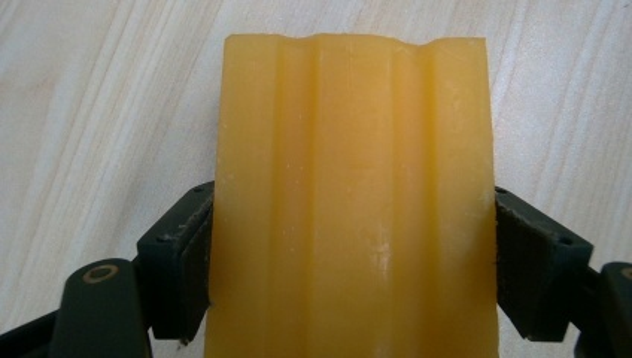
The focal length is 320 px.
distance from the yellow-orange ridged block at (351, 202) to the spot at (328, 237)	0.009m
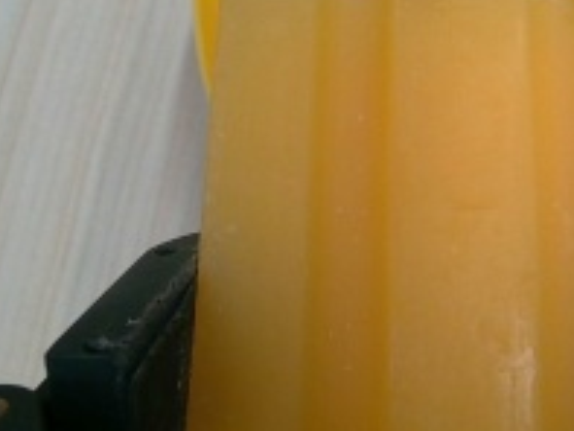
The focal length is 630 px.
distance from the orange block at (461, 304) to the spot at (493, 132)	0.021m
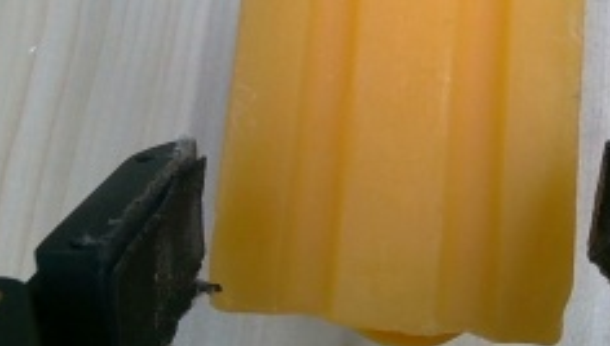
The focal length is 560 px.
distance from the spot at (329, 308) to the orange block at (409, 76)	0.048m
